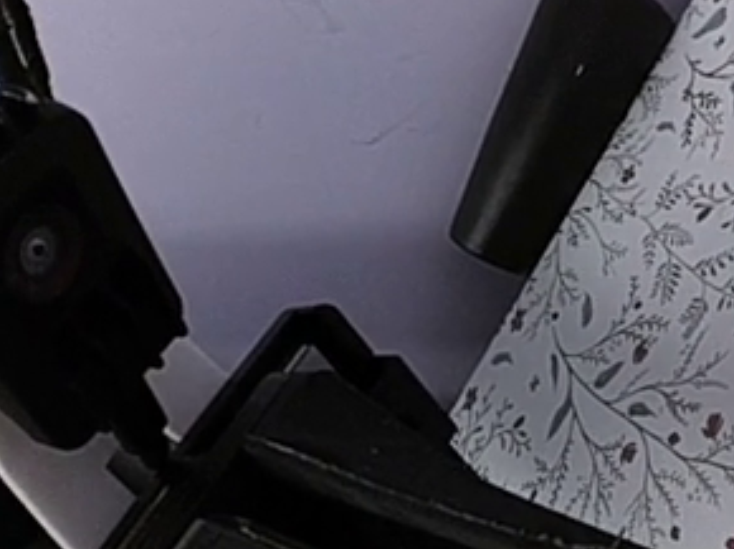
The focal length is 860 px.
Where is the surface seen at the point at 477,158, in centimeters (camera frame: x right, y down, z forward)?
(7.8, -8.3, 60.7)

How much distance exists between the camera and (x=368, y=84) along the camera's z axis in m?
0.62

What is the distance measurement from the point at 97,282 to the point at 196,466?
4.8 centimetres

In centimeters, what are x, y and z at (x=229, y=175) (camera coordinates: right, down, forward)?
(-10.1, -7.1, 62.5)

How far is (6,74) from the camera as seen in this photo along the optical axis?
0.497 feet

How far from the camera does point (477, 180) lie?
1.962 ft

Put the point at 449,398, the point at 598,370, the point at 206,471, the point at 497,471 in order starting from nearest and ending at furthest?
the point at 206,471 < the point at 598,370 < the point at 497,471 < the point at 449,398

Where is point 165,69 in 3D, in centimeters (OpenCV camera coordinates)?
(-14.6, -14.4, 59.7)

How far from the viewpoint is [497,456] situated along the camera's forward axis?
1.689ft

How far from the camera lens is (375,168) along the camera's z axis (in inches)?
25.04

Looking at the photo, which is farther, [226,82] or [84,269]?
[226,82]

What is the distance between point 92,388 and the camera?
135mm

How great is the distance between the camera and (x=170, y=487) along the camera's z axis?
0.530 ft

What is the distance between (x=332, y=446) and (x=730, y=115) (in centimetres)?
37.7

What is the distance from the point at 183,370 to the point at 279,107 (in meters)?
0.46

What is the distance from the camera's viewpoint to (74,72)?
0.59m

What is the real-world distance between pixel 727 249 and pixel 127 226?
33.3cm

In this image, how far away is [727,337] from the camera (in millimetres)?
363

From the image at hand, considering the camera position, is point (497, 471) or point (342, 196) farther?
point (342, 196)

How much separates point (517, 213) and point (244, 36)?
23.1 centimetres

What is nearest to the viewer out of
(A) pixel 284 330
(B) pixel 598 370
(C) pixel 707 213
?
(A) pixel 284 330

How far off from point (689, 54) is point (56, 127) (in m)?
0.48
